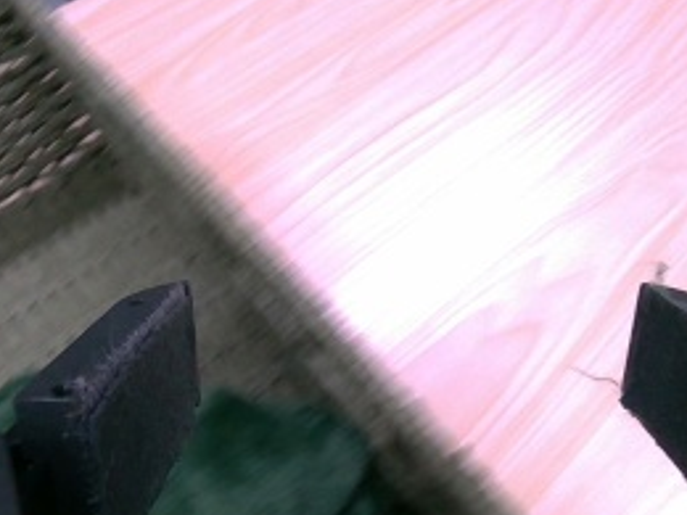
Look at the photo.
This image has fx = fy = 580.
What's the camera's distance to the dark green cloth at pixel (x=265, y=505) (inches)?
Answer:
8.8 inches
Tell me whether the point at (x=225, y=437) is closer to the camera than the point at (x=43, y=215). Write 1 for yes and 0 for no.
Answer:
1
Depth comparison between the point at (x=170, y=3) and the point at (x=487, y=157): which is farther?
Answer:
the point at (x=170, y=3)
Tell me the distance from the camera to the point at (x=506, y=270). (Unit: inches)
Answer:
11.0 inches
